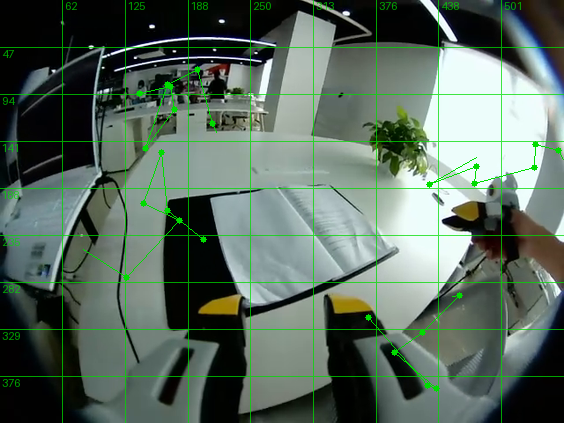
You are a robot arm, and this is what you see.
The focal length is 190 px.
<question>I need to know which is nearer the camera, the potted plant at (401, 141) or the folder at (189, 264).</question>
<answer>The folder.</answer>
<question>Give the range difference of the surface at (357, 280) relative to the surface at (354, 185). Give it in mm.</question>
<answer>Around -343 millimeters.</answer>
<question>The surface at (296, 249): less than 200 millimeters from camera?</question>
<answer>No.</answer>
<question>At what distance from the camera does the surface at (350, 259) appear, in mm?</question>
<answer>Around 338 millimeters.</answer>
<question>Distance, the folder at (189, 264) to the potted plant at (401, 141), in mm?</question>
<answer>Around 971 millimeters.</answer>
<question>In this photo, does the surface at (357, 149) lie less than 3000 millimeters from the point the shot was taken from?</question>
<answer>Yes.</answer>
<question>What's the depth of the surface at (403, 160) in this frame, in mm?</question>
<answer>Around 770 millimeters.</answer>
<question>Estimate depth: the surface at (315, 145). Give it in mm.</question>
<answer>Around 1041 millimeters.</answer>
